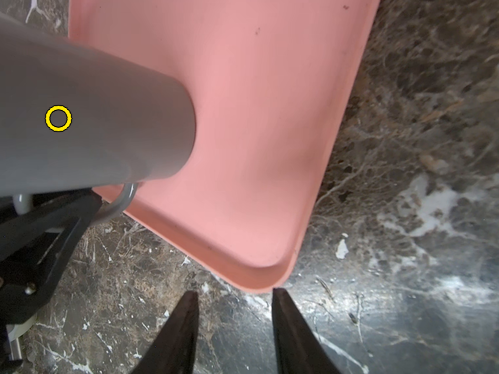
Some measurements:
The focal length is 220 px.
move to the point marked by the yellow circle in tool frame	Left: 74 millimetres; up: 66 millimetres; forward: 33 millimetres
